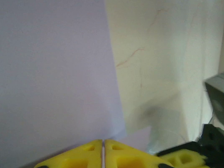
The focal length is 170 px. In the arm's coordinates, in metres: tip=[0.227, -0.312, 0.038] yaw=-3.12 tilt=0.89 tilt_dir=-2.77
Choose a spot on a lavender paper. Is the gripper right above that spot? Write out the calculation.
Lavender paper: at (33, 69)
Spot straight below the gripper: (77, 135)
Gap right in the picture: about -0.026 m
Gap up in the picture: about 0.046 m
Picture right, in the arm's axes = (cos(yaw), sin(yaw)) = (cos(-3.12), sin(-3.12)) = (-1.000, -0.022)
Picture up, in the arm's axes = (-sin(yaw), cos(yaw)) = (0.022, -1.000)
Move = gap right * picture right + gap up * picture up = -0.026 * (-1.000, -0.022) + 0.046 * (0.022, -1.000) = (0.027, -0.045) m
Target = tip + move = (0.227, -0.312) + (0.027, -0.045) = (0.254, -0.357) m
Length of the move = sqrt(0.027^2 + (-0.045)^2) = 0.052 m
Lined up (within 0.02 m)? 0.052 >= 0.02, so no
